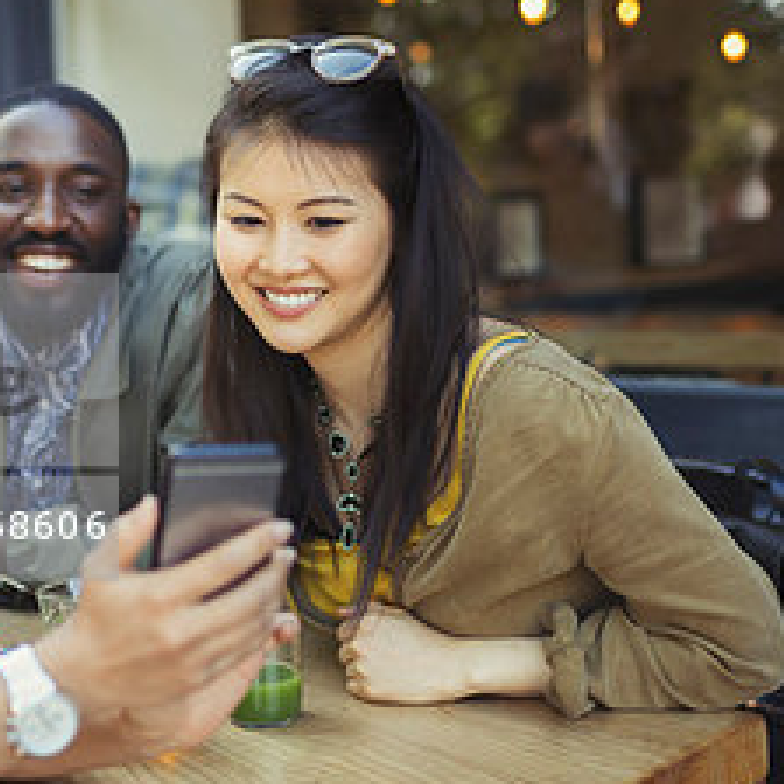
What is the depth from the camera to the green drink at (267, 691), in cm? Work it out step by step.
Edge pixels: (234, 711), (301, 711)
Actual span across the line of sight ~ 7.2 cm
Span in pixels = 301 - 234 = 67 px
Focal length ~ 1260 px
Distance from the camera = focal length * actual span / span in pixels = 1260 * 7.2 / 67 = 135.4 cm
